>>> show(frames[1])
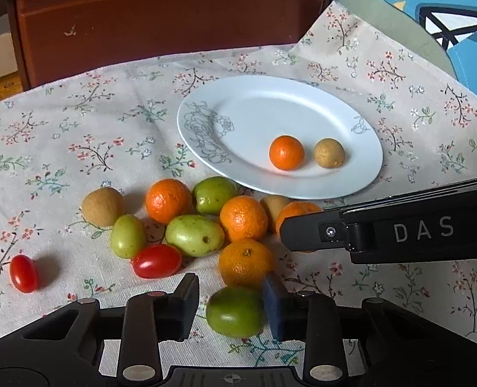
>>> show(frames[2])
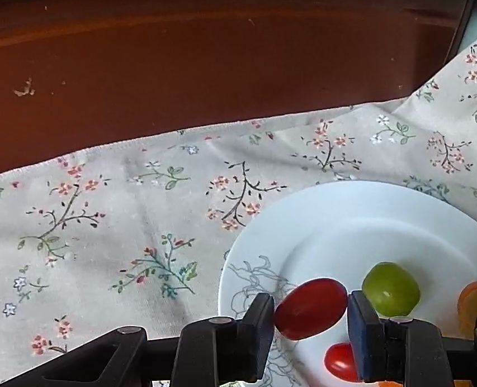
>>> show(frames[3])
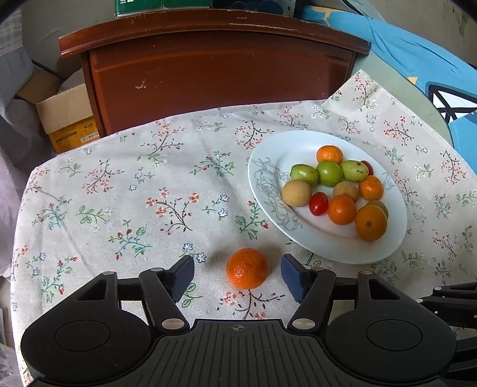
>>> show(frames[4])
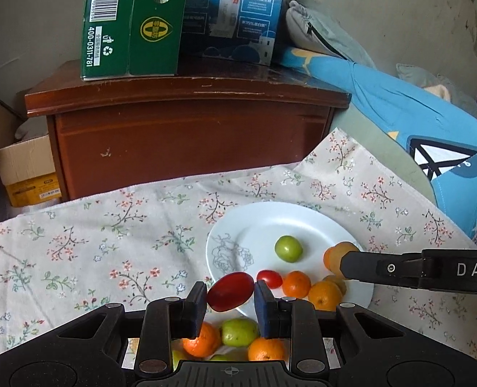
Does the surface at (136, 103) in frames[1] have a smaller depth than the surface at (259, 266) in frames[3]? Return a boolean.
false
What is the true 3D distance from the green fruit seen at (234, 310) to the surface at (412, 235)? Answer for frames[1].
9.6 cm
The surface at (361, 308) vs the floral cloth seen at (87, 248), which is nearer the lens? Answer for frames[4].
the surface at (361, 308)
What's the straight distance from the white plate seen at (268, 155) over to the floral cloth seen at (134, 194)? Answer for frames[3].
15.7 cm
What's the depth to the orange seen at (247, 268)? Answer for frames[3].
15.0 cm
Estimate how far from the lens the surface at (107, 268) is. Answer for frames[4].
25.8 cm
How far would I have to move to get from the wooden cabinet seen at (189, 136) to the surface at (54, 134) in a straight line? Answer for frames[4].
18.2 cm
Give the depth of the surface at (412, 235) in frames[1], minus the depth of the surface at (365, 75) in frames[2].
-25.6 cm
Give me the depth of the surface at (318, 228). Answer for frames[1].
14.2 cm
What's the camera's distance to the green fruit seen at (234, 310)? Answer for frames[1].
15.0 cm
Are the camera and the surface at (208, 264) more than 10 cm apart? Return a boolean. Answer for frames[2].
true
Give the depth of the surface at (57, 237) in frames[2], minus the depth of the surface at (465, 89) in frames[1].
-4.3 cm
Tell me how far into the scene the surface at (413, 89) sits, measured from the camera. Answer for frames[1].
35.5 cm
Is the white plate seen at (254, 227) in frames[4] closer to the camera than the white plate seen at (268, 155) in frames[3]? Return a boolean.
false
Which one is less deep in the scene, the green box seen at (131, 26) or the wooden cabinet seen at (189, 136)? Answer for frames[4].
the green box
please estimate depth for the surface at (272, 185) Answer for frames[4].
44.1 cm
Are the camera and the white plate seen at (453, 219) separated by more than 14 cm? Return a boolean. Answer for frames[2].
true
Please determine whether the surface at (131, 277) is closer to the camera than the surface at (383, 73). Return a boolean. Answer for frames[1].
true
